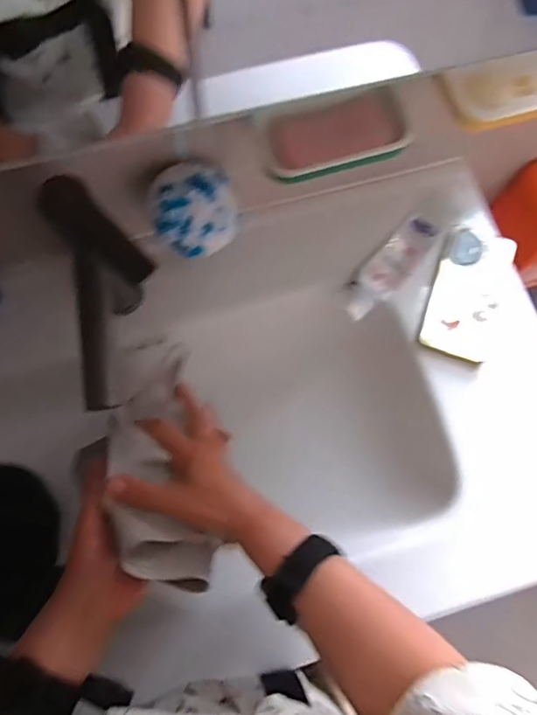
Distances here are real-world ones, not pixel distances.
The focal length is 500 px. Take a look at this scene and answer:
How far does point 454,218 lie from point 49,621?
575mm

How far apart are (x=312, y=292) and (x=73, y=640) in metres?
0.42

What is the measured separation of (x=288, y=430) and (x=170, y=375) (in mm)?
168

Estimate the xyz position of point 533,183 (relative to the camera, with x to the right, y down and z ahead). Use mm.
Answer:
(375, -246, 710)

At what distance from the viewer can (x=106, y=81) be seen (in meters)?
0.62

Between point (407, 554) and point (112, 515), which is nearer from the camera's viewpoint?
point (112, 515)

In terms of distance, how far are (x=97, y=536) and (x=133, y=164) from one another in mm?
347

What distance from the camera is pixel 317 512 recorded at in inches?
24.04

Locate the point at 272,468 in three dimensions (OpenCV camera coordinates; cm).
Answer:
(0.5, 14.0, 63.1)

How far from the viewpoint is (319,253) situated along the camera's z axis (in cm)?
60.6

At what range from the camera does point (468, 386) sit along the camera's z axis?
1.835ft

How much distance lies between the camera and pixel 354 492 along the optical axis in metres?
0.60

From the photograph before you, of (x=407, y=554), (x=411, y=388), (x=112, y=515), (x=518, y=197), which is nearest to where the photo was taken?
(x=112, y=515)

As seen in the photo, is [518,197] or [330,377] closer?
[330,377]

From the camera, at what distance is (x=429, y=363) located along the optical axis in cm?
56.4

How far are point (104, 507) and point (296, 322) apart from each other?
0.32 m

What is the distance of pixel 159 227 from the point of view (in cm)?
48.3

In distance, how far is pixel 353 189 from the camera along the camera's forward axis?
0.62 meters

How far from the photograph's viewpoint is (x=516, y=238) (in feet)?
2.40

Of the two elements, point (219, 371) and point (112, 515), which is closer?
point (112, 515)

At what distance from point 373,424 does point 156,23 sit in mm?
521

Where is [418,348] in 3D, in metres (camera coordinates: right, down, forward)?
(0.169, -0.010, 0.566)

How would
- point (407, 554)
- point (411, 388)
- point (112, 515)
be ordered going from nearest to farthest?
point (112, 515), point (407, 554), point (411, 388)
